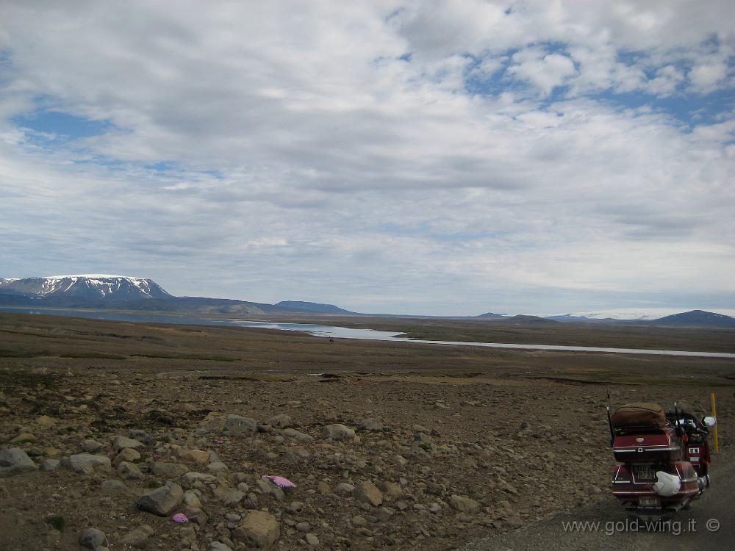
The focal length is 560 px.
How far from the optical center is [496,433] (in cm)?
1595

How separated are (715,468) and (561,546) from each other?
7529 millimetres

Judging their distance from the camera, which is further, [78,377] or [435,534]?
[78,377]

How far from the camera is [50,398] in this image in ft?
47.2

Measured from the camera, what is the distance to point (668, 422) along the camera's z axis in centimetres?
992

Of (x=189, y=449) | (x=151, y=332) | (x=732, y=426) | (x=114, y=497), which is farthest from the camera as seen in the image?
(x=151, y=332)

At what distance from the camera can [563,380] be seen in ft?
115

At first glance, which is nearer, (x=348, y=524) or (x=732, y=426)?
(x=348, y=524)

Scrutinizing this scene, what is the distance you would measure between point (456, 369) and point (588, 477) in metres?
29.8

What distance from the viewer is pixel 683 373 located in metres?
45.9

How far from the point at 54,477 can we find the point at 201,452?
2.40 m

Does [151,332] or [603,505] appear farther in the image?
[151,332]

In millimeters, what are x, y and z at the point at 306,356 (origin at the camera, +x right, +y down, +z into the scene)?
(-5473, 7242, 49562)

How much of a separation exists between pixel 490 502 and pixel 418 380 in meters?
21.6

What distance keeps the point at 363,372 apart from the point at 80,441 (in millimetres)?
27541

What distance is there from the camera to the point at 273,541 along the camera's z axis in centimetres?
767

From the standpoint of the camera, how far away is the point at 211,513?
312 inches

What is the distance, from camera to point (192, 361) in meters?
38.8

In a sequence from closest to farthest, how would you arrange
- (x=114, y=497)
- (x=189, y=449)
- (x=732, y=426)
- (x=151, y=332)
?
(x=114, y=497) → (x=189, y=449) → (x=732, y=426) → (x=151, y=332)

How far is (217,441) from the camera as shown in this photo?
36.7 feet

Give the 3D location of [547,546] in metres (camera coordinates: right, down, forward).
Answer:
(2.58, 3.89, 7.96)

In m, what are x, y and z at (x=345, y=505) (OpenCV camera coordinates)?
(-0.36, 3.79, 9.13)

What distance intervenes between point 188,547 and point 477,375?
3295 cm
